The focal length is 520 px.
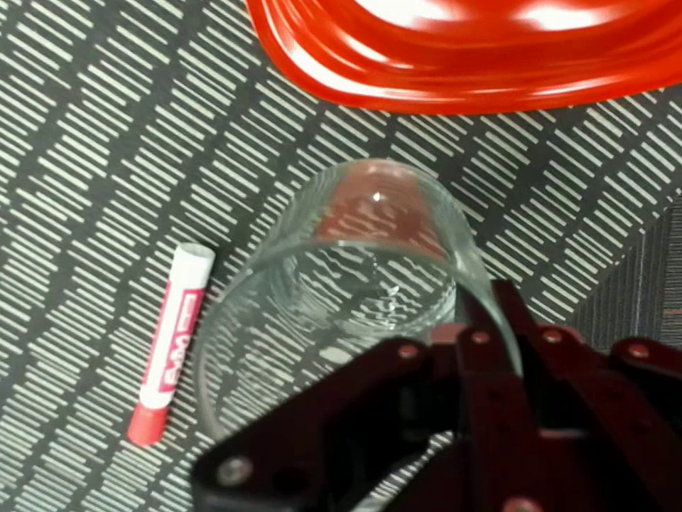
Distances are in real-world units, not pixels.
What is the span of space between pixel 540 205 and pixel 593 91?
0.058 m

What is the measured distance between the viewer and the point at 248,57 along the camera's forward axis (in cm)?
25.1

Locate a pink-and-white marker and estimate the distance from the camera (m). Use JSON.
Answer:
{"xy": [172, 345], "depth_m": 0.277}

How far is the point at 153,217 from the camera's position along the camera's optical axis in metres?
0.279

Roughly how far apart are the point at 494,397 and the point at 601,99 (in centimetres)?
19.0

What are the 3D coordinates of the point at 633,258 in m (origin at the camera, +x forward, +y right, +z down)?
(0.815, 0.479, 0.004)

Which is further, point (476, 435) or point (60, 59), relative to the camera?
point (60, 59)

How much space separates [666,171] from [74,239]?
11.92 inches

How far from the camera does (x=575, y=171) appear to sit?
246mm

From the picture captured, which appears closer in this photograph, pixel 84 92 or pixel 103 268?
pixel 84 92

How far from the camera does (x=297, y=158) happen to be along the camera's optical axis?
26.1cm

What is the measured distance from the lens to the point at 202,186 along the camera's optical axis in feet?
0.890

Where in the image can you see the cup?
[377,205]

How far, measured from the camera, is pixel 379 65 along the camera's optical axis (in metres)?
0.236

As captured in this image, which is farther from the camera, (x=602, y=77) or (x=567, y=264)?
(x=567, y=264)

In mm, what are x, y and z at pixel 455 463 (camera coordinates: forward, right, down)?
(87, 19, 35)

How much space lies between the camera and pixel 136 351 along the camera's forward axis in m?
0.300

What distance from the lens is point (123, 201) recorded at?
27.8 centimetres

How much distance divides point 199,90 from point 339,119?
6.8cm
